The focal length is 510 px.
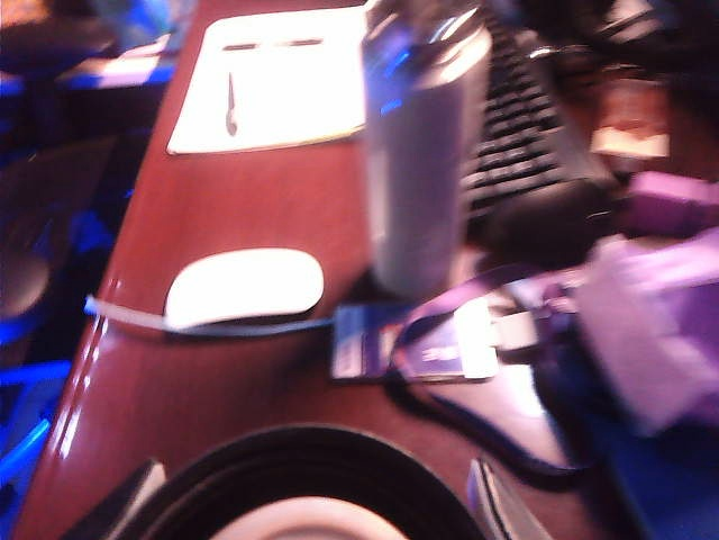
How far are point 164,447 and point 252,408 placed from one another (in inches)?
2.16

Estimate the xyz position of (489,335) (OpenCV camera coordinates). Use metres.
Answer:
(0.083, 0.045, 0.345)

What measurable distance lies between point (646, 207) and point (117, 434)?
403 millimetres

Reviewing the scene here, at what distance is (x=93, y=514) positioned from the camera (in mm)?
80

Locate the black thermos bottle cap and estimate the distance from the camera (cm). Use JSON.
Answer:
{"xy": [305, 485], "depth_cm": 8.2}

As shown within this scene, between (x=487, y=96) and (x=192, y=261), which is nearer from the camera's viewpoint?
(x=192, y=261)

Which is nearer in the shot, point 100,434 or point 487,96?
point 100,434

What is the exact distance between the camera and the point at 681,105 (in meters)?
0.518

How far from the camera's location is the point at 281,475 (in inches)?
3.24

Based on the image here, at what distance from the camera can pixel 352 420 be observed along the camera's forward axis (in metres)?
0.315

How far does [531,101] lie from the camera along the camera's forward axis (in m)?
0.475

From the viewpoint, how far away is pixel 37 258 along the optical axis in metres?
0.518

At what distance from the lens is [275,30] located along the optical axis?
0.679 m

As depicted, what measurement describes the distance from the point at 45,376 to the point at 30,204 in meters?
0.418

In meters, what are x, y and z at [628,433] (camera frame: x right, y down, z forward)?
(0.148, 0.093, 0.290)

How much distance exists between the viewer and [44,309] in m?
0.497

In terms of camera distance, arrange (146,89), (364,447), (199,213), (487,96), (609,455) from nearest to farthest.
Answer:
(364,447), (609,455), (199,213), (487,96), (146,89)

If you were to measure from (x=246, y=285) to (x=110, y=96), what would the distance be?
81.1 centimetres
